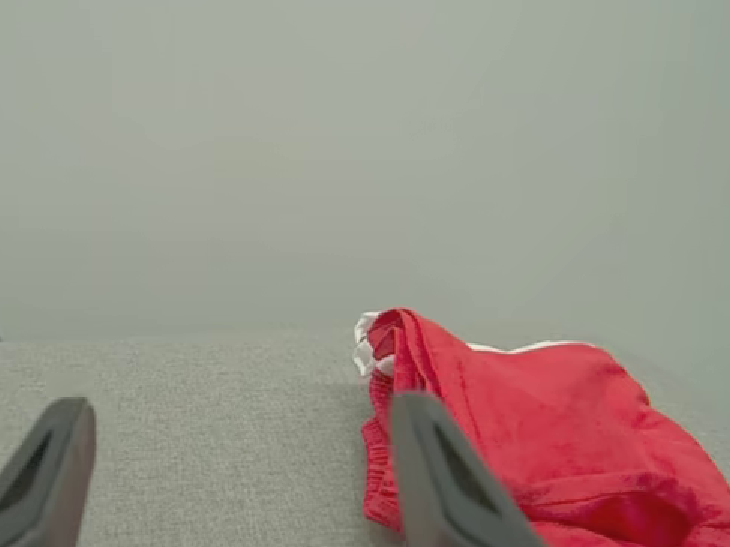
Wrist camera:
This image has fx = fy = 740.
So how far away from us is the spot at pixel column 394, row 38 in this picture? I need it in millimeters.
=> It's about 705 mm away.
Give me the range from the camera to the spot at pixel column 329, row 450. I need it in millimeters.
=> I'd say 341 mm.
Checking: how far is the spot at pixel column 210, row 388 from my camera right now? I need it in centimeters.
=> That's 38.1 cm.
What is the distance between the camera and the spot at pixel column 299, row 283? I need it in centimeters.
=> Roughly 76.8 cm from the viewpoint.
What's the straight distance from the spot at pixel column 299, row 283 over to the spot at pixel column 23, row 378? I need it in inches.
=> About 16.4 in.
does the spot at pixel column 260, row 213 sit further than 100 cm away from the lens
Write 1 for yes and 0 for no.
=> 0
